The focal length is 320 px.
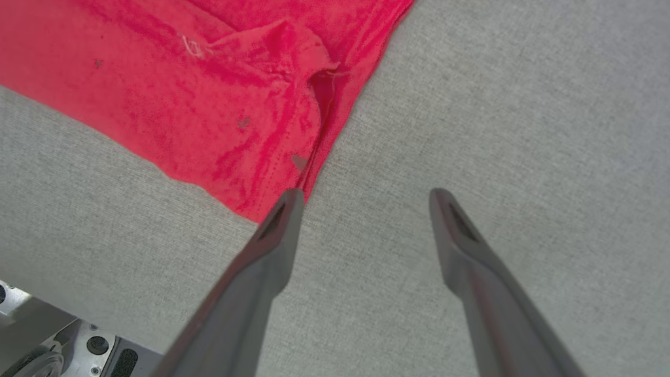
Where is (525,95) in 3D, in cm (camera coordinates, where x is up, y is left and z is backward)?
(5.1, -10.3, -16.4)

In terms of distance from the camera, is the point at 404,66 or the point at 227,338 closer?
the point at 227,338

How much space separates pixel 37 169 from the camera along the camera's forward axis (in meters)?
0.179

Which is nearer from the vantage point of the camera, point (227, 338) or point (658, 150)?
point (227, 338)

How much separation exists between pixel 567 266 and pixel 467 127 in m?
0.106

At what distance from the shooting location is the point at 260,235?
0.087m

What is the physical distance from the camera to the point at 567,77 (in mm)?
162

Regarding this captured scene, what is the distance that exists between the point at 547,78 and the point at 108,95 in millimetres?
229

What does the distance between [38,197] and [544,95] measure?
11.22 inches

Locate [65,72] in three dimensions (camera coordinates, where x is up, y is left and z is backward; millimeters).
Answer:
(58, 135, -163)

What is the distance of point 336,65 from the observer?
0.156 metres

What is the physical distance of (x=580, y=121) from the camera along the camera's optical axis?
166mm

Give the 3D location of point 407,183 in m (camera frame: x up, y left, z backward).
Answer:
(0.003, -0.039, -0.172)

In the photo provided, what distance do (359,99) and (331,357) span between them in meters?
0.154

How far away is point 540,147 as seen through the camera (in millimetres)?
168

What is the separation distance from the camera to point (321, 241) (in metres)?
0.180

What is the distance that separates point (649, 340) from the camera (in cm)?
19.3

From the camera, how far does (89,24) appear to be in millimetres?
158

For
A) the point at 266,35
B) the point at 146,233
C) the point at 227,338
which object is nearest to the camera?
the point at 227,338

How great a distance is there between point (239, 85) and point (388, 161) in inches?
3.33

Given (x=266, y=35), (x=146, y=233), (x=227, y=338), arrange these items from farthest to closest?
(x=146, y=233) → (x=266, y=35) → (x=227, y=338)

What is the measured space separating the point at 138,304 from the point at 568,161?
0.877ft
